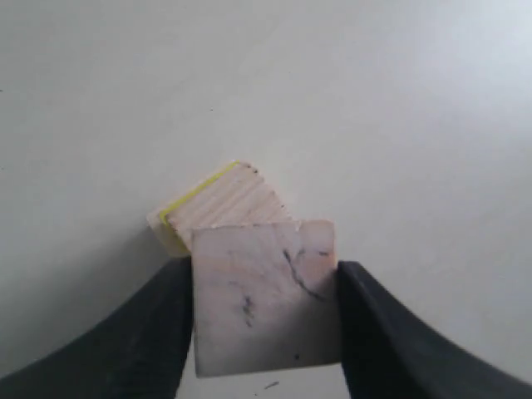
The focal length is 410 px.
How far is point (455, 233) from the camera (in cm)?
42.9
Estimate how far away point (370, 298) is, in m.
0.093
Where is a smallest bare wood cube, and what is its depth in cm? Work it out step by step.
Location: (267, 311)
Opposite edges: (261, 225), (269, 370)
Size in the image = √((269 - 261)² + (370 - 225)²) = 145 px
True size ≈ 3.7 cm
Distance = focal length × true size / size in the image = 410 × 3.7 / 145 = 10.5 cm
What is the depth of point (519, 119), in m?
0.469
